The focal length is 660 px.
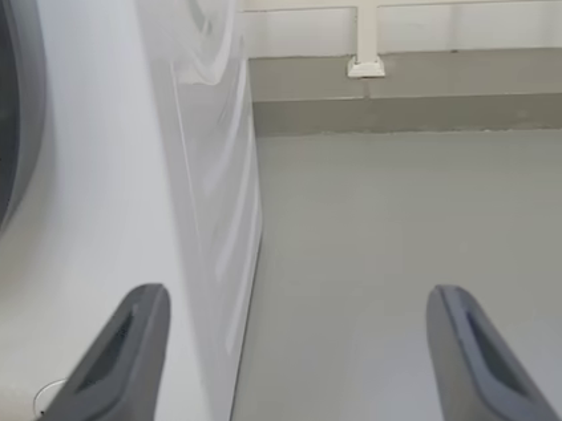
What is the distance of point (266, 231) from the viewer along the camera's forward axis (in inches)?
37.55

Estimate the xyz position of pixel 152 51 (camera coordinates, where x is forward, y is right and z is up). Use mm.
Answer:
(399, -79, 97)

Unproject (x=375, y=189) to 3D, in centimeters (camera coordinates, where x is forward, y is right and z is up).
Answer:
(104.5, 14.8, 3.5)

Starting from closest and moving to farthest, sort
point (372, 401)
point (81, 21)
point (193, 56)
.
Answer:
point (81, 21) < point (193, 56) < point (372, 401)

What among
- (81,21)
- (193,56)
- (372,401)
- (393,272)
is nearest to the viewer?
(81,21)

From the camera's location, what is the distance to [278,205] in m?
1.015

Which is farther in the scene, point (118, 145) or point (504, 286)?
point (504, 286)

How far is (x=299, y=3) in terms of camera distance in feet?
3.838

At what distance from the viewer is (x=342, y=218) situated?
979mm

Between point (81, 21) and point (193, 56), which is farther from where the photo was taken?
point (193, 56)

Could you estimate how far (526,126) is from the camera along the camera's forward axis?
1.227m

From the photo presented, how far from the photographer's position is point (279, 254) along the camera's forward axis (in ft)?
2.969

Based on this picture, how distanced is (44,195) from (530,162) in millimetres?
868

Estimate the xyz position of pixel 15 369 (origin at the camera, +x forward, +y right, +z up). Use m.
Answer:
(0.542, -0.218, -0.130)

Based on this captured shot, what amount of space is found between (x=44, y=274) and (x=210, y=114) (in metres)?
0.182

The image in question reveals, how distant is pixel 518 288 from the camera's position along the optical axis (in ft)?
2.660

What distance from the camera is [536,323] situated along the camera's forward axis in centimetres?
75.6

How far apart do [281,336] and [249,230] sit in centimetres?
12.7

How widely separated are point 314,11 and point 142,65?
35.87 inches

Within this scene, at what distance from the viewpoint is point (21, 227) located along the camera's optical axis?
46.2 centimetres

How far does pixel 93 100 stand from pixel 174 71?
0.207 ft

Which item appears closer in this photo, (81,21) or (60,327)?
(81,21)

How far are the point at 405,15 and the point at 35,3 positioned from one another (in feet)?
3.365
